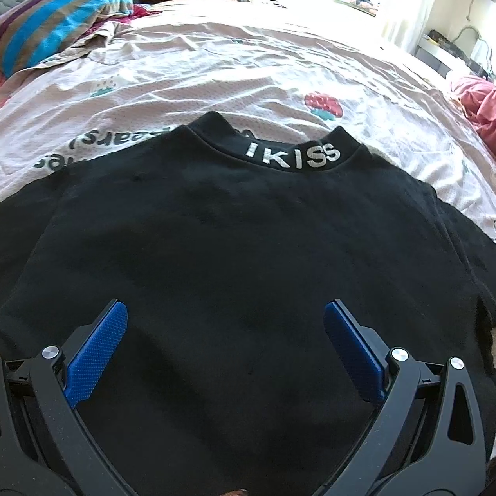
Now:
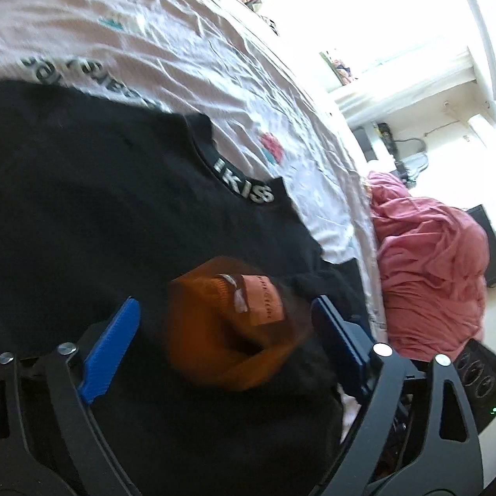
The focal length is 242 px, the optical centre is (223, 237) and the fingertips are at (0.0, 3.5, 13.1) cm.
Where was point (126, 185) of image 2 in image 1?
[144, 216]
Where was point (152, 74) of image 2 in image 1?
[151, 108]
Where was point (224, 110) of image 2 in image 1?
[246, 96]
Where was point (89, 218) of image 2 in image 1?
[113, 258]
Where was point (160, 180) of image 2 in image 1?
[181, 196]
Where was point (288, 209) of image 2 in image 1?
[367, 157]
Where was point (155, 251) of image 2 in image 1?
[192, 267]
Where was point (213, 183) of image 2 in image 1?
[249, 171]
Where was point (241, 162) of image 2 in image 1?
[288, 134]
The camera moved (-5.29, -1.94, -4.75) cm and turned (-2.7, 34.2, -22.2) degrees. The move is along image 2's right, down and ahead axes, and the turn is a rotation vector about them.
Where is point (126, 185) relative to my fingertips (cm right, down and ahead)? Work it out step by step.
Match in image 1: (144, 216)
Lens distortion: small
Corrected for the turn = (144, 216) rotated by (2.7, -34.2, 22.2) degrees = (-57, 109)
Shift in x = -57 − 126 = -183 px
Pixels from centre = -57 − 223 = -280 px
Depth = (focal length × move right − pixels from centre × move ahead) ÷ shift = (242 × (-5.29) − (-280) × (-4.75)) ÷ (-183) = (-1280.18 − 1330) ÷ (-183) = -2610.18 ÷ (-183) = 14.3 cm
Right of the camera ≈ -6.2 cm
Down from the camera ≈ -3.3 cm
From the fingertips = (right, down, depth) − fingertips = (-6.2, -3.3, 14.3) − (0.0, 3.5, 13.1) = (-6.2, -6.8, 1.2) cm
Would the fingertips close on that exact spot? no
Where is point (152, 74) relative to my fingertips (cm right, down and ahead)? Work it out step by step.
Match in image 1: (151, 108)
Lens distortion: too large to triangulate
Depth ≈ 19.4 cm
Right of the camera ≈ -7.1 cm
Down from the camera ≈ -16.3 cm
From the fingertips = (right, down, depth) − fingertips = (-7.1, -16.3, 19.4) − (0.0, 3.5, 13.1) = (-7.1, -19.8, 6.3) cm
Would the fingertips close on that exact spot? no
